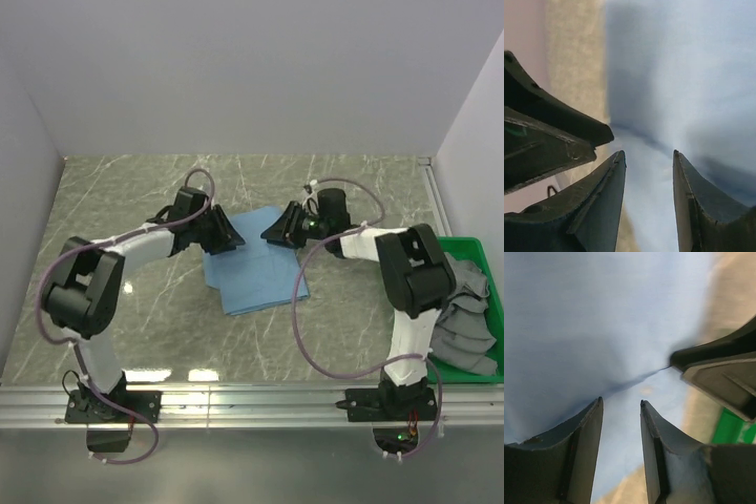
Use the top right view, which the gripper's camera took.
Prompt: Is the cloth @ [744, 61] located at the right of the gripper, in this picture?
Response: Yes

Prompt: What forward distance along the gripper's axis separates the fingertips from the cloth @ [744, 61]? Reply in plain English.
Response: Something like 5.7 centimeters.

